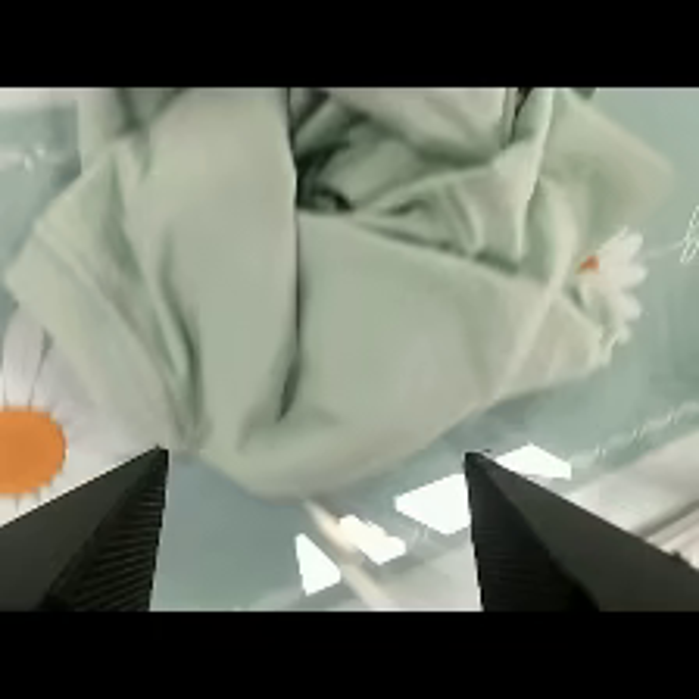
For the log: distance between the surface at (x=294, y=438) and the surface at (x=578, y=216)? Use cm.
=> about 21.1 cm
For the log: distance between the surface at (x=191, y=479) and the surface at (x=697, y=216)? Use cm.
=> about 35.4 cm
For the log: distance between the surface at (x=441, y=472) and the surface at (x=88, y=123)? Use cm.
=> about 23.6 cm
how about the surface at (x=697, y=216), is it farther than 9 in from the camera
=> yes
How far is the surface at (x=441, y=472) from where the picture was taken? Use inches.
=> about 15.4 in
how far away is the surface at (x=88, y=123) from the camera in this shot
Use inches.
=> about 11.5 in
